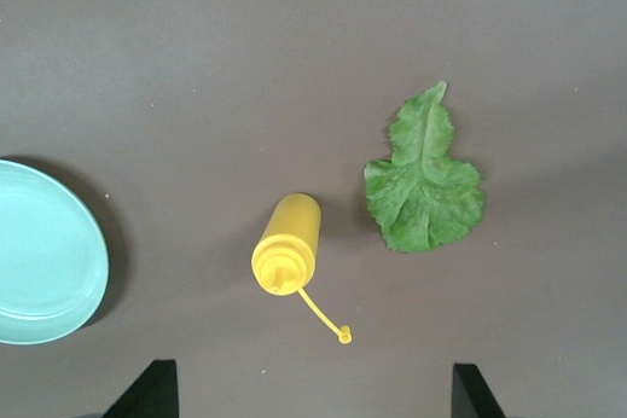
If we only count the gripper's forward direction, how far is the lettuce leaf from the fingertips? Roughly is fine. Around 309 mm to go.
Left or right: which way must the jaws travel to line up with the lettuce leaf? Right for the lettuce leaf.
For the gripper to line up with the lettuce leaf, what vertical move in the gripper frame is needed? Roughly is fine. 49 mm up in the tool frame.
